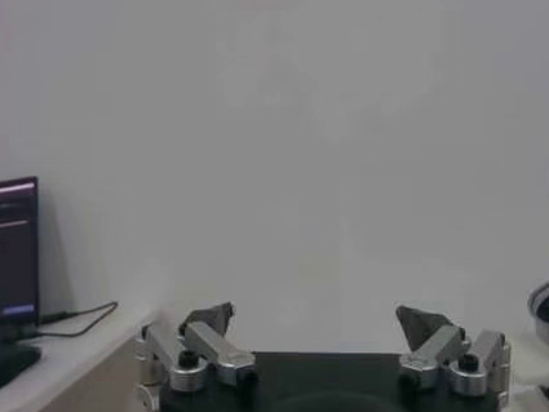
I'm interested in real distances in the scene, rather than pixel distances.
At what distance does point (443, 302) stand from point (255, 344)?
322mm

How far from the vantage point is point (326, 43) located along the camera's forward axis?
68.3 centimetres

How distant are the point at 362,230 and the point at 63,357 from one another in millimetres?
460

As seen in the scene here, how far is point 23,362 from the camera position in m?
0.52

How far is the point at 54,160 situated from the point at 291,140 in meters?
0.42

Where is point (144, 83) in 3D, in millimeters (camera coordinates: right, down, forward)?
(-221, -209, 739)

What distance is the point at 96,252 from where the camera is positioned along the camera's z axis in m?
0.77

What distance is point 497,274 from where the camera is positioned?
0.66 metres

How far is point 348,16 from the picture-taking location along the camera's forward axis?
0.67 m

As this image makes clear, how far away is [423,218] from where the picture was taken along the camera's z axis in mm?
672

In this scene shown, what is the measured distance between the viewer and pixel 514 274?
25.69 inches

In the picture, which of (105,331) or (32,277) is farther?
(32,277)

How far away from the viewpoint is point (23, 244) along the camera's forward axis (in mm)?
752

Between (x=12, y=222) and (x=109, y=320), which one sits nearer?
(x=109, y=320)

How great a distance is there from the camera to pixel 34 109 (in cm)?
77.7

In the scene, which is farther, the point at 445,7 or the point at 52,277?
the point at 52,277

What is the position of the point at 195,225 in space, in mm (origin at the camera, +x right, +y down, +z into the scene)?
(-133, 33, 735)

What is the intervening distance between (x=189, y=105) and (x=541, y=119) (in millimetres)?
568

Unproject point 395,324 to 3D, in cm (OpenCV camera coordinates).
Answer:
(20.1, 19.6, 68.7)

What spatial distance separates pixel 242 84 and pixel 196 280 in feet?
1.12

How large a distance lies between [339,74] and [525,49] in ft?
0.95
